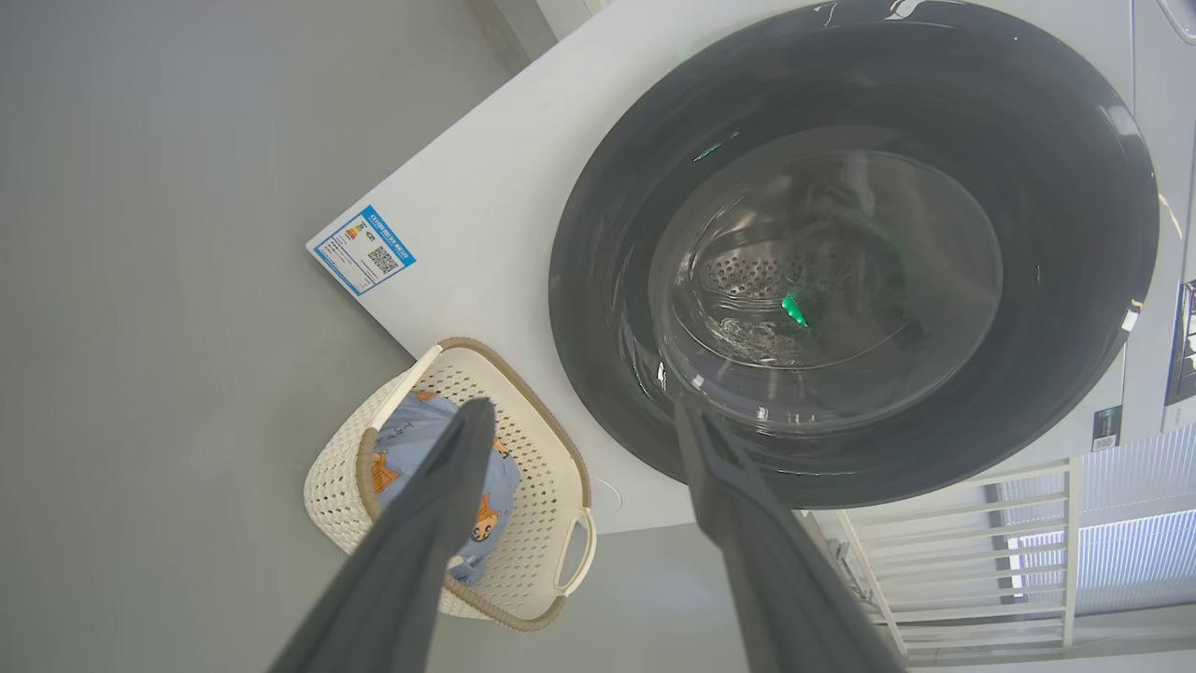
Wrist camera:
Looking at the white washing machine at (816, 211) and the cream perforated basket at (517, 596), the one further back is the cream perforated basket.
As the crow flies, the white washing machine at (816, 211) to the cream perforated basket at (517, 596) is nineteen inches.
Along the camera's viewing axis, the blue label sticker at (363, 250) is eighteen inches out.
